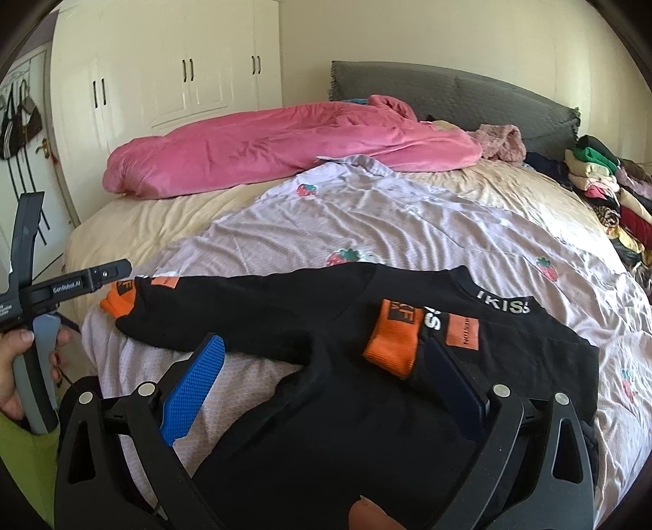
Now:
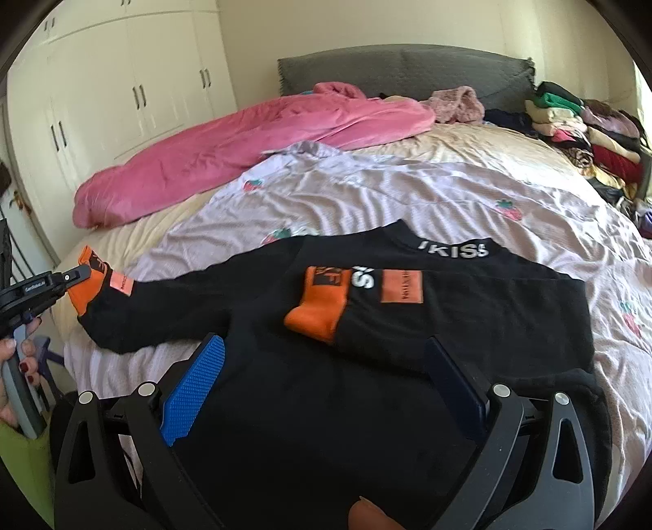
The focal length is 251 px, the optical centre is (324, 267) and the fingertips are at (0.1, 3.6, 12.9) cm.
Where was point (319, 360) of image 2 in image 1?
[388, 391]
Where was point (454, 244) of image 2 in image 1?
[504, 297]
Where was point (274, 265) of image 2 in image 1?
[346, 289]
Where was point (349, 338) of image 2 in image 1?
[421, 376]
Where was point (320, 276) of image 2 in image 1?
[395, 311]
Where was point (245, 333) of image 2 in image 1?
[323, 358]
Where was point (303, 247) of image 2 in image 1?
[374, 276]
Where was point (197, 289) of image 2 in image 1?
[259, 297]
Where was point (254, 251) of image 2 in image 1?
[323, 270]
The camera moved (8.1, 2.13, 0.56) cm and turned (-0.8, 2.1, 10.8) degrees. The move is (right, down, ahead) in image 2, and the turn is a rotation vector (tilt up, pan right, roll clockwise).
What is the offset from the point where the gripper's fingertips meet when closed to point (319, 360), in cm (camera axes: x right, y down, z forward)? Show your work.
Match in image 1: (388, 391)
Lens distortion: too large to triangulate
Estimated depth ≈ 20.5 cm
Right of the camera ≈ -0.5 cm
Down from the camera ≈ 8.0 cm
Offset = (right, down, depth) − fingertips = (-0.5, 8.0, 20.5) − (0.1, 3.6, 12.9) = (-0.6, 4.4, 7.6) cm
Would closing now pinch that exact spot? no
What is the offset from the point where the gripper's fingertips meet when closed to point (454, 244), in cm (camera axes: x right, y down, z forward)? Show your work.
Match in image 1: (504, 297)
Lens distortion: too large to triangulate
Estimated depth ≈ 30.8 cm
Right of the camera ≈ 17.7 cm
Down from the camera ≈ -3.2 cm
Offset = (right, down, depth) − fingertips = (17.7, -3.2, 30.8) − (0.1, 3.6, 12.9) = (17.6, -6.8, 17.9) cm
Would closing now pinch that exact spot? no
